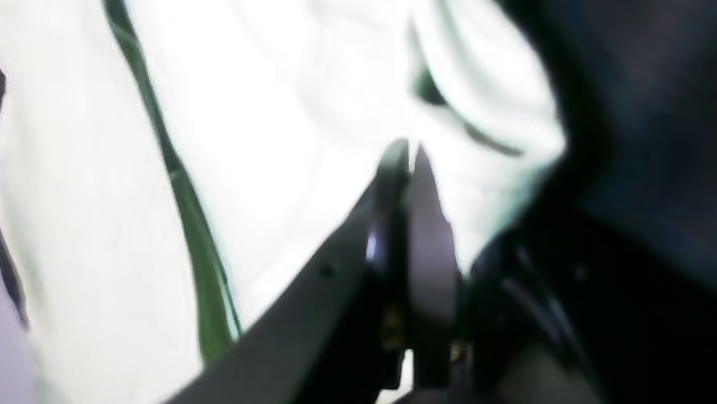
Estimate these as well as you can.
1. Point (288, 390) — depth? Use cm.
6 centimeters
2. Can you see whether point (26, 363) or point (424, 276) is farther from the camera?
Point (26, 363)
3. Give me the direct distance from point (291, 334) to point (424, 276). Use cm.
3 centimeters
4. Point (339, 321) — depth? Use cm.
8 centimeters
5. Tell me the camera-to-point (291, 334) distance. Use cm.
7 centimeters
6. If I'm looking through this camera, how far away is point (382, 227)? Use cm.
9 centimeters
